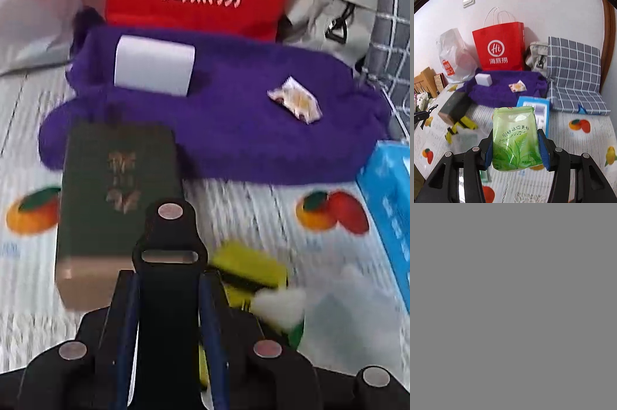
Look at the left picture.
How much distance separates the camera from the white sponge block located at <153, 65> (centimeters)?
35.8

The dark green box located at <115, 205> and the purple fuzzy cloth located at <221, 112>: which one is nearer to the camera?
dark green box

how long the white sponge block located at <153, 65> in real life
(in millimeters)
81

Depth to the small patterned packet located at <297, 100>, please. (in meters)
0.396

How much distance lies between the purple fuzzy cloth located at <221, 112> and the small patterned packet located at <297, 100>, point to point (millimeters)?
99

